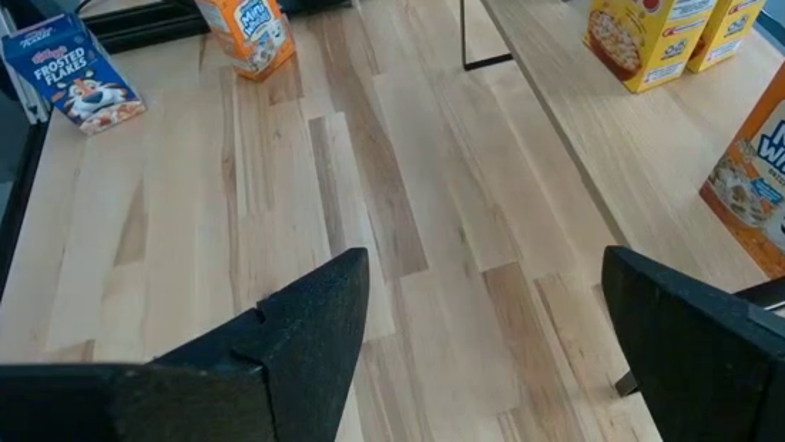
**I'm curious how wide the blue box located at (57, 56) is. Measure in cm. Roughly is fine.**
Approximately 8 centimeters.

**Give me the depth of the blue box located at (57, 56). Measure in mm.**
486 millimeters.

